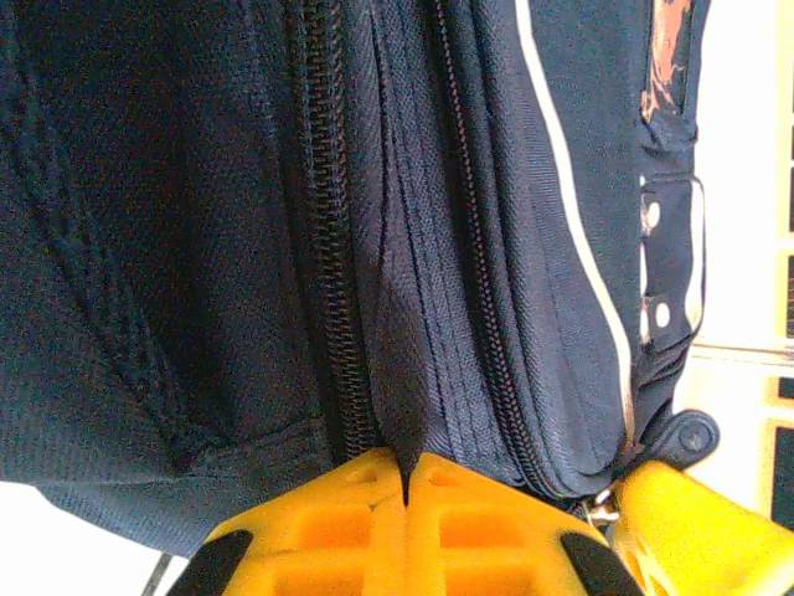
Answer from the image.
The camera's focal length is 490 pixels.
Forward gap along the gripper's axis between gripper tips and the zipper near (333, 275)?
The zipper near (333, 275) is 1.0 cm ahead.
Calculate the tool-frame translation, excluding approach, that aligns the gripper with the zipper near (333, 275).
It's 1.2 cm left and 3.8 cm up.
